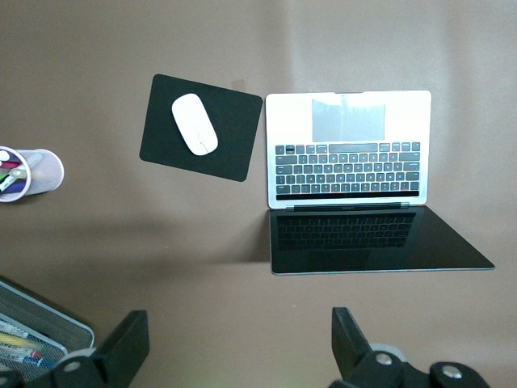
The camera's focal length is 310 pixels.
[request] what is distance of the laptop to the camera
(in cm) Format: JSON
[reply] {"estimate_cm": 58.4}
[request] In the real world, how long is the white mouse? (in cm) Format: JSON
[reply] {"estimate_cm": 11.2}
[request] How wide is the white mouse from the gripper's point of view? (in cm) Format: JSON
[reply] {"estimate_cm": 5.6}
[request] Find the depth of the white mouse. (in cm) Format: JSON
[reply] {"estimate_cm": 56.8}
